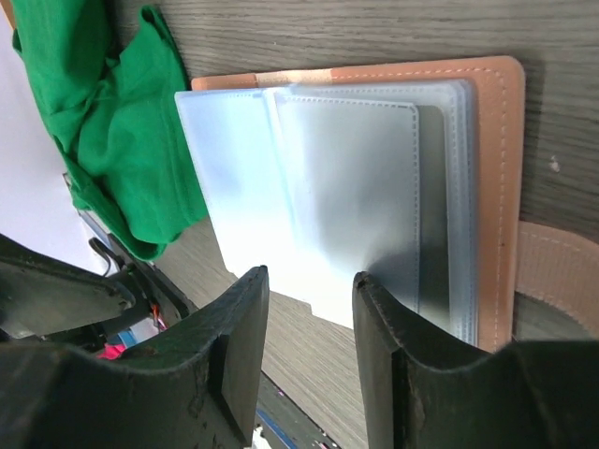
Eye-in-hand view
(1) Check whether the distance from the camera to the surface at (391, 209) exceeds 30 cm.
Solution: No
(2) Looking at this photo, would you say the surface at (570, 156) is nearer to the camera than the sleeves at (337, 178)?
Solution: Yes
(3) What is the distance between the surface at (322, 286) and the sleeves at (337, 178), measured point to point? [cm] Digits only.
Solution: 5.5
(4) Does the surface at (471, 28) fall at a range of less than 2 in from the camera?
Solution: No
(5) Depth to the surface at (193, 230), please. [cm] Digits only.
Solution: 30.1
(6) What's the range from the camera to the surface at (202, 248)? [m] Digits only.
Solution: 0.301
